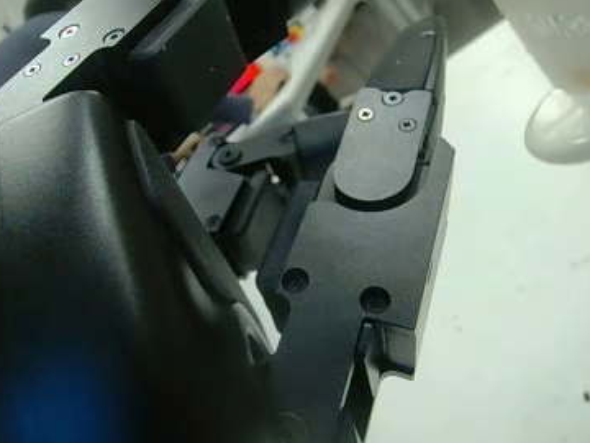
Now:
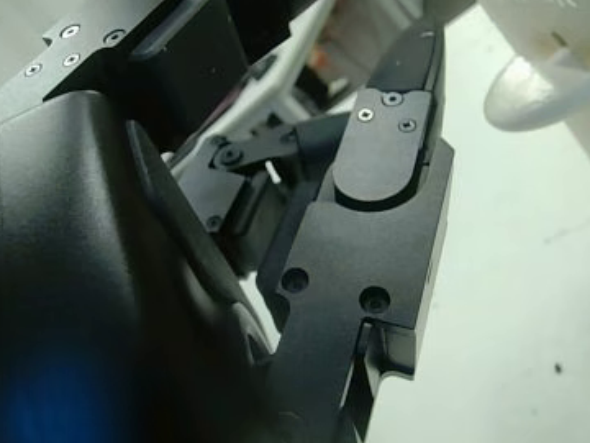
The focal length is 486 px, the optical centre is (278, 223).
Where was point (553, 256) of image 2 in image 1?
[578, 281]
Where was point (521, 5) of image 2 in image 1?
[564, 41]
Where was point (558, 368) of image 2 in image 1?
[586, 396]
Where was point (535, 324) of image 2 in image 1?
[561, 349]
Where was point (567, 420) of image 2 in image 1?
out of view
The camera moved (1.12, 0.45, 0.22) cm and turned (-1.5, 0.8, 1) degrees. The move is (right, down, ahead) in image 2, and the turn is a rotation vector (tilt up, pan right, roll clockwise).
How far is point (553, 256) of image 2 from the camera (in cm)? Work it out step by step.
Match in image 1: (578, 281)
Lens distortion: small
With the camera's turn undone = (578, 281) rotated by (1.5, -0.8, -1) degrees = (569, 263)
Parallax in x = 569 - 553 = 16 px
Pixels from centre = 569 - 278 = 291 px
Depth = (focal length * move right - pixels from centre * move ahead) / parallax = (486 * 1.12 - 291 * 0.22) / 16 = (544.32 - 64.02) / 16 = 480.3 / 16 = 30.0 cm
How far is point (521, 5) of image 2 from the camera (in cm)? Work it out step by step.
Match in image 1: (564, 41)
Lens distortion: small
With the camera's turn undone = (564, 41) rotated by (1.5, -0.8, -1) degrees = (555, 23)
Parallax in x = 555 - 521 = 34 px
Pixels from centre = 555 - 278 = 277 px
Depth = (focal length * move right - pixels from centre * move ahead) / parallax = (486 * 1.12 - 277 * 0.22) / 34 = (544.32 - 60.94) / 34 = 483.38 / 34 = 14.2 cm
